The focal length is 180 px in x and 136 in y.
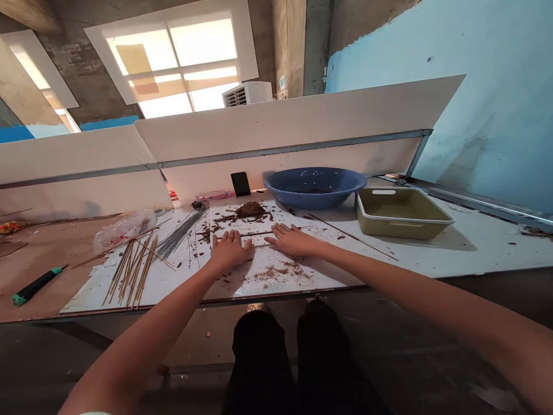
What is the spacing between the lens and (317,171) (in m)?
0.881

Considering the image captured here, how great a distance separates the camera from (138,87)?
9.909 feet

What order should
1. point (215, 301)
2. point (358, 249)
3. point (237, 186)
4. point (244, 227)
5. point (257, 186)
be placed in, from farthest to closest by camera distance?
point (257, 186) > point (237, 186) > point (244, 227) > point (358, 249) > point (215, 301)

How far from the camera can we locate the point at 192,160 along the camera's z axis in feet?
2.518

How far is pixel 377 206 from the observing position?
79.6cm

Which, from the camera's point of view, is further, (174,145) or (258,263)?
(174,145)

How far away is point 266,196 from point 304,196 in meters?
0.249

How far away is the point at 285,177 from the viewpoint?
902mm

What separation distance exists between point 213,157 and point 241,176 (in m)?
0.196

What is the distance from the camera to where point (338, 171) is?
884mm

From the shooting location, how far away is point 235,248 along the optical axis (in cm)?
47.5

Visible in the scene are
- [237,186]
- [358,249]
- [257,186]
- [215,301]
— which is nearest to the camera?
[215,301]

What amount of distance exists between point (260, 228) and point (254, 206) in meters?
0.146

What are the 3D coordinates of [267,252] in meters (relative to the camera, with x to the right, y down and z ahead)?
(-0.029, 0.174, 0.520)

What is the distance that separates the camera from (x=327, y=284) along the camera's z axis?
42.6cm

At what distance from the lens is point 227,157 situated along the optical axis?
0.757 meters

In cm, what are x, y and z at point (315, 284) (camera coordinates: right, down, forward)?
(8.3, 22.8, 42.5)

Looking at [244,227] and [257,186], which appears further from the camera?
[257,186]

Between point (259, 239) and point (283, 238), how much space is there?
105mm

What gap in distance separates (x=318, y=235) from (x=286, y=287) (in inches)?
9.81

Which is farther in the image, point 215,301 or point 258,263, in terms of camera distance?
point 258,263

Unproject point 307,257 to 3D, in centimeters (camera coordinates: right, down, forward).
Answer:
(7.6, 17.6, 49.7)

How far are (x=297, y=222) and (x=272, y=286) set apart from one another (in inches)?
12.36
